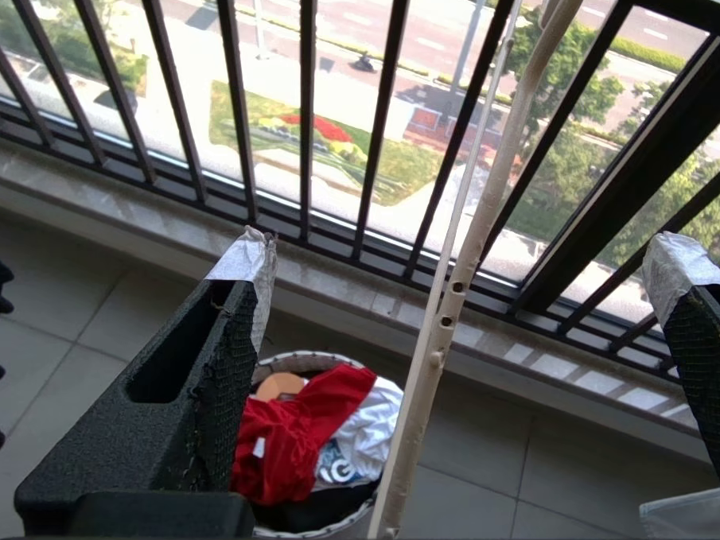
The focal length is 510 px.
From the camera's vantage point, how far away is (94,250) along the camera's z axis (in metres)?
1.516

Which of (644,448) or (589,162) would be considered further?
(644,448)

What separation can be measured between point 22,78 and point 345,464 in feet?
3.446

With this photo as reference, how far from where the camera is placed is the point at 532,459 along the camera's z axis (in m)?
1.309

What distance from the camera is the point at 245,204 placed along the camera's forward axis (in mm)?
1236

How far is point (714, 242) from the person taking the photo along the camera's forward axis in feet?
2.634

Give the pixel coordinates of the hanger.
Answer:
(459,296)

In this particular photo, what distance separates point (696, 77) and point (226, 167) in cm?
92.0

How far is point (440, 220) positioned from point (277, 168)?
358 millimetres

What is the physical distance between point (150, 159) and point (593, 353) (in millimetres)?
1121

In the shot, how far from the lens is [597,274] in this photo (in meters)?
1.015

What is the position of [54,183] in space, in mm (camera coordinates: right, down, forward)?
(-713, -205, 1310)

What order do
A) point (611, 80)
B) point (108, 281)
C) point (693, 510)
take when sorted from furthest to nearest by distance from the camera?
point (108, 281) > point (693, 510) > point (611, 80)

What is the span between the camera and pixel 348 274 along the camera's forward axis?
1.229 meters

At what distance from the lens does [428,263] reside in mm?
1177

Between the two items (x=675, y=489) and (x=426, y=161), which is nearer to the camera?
(x=426, y=161)

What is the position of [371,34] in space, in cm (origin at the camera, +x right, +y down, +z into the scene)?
(1.9, -33.1, 72.8)

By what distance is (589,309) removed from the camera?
3.374ft

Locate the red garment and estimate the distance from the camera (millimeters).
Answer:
[291, 438], 926 millimeters
